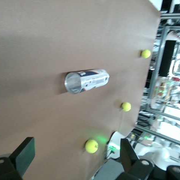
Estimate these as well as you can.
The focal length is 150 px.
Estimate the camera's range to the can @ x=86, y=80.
51.0 cm.
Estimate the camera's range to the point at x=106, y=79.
62.8 cm.
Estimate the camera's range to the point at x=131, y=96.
125.9 cm.
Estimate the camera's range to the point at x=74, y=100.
59.2 cm.
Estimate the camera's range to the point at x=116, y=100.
97.9 cm.
